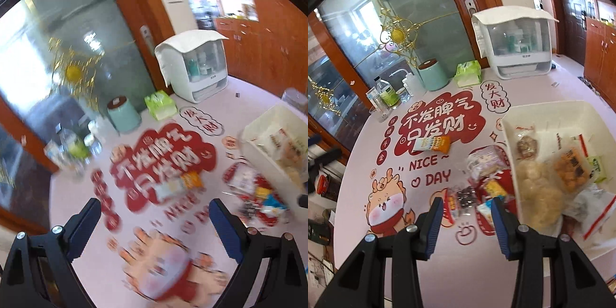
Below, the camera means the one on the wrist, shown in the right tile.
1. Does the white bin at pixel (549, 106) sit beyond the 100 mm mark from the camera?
yes
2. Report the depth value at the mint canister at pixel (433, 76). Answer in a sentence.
Looking through the camera, the mint canister at pixel (433, 76) is about 555 mm away.
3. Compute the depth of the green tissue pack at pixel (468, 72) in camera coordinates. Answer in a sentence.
From where the picture was taken, the green tissue pack at pixel (468, 72) is about 503 mm away.
